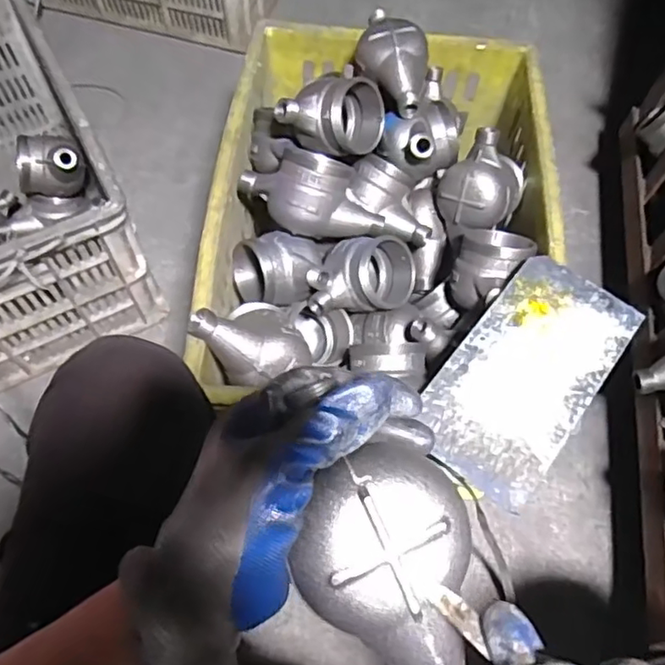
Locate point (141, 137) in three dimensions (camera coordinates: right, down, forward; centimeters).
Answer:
(-33.0, -33.7, 104.8)

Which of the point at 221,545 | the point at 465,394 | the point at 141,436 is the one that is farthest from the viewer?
the point at 465,394

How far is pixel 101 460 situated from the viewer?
1.264 feet

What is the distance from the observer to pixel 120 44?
1150 millimetres

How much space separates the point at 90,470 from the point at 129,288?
47.4 centimetres

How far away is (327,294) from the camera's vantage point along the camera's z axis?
0.648m

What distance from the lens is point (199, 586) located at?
0.779 feet

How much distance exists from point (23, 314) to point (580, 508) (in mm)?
764

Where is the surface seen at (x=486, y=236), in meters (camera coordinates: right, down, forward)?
(0.173, -0.107, 0.679)

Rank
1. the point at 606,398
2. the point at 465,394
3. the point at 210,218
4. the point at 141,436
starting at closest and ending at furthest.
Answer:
the point at 141,436, the point at 465,394, the point at 210,218, the point at 606,398

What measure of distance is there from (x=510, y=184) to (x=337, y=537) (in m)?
0.537

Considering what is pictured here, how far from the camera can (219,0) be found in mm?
1062

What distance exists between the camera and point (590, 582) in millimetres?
768

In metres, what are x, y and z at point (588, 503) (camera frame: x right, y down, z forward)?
(0.343, 0.230, 0.813)

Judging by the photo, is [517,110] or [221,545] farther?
[517,110]

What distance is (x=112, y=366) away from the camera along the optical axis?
400 mm

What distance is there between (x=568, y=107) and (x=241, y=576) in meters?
1.130

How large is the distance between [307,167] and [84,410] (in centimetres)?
35.0

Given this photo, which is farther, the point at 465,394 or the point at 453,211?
the point at 453,211

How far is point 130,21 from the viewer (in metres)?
1.165

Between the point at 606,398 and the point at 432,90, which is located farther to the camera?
the point at 606,398

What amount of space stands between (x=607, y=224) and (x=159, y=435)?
35.10 inches

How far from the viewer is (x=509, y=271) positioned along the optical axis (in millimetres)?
624
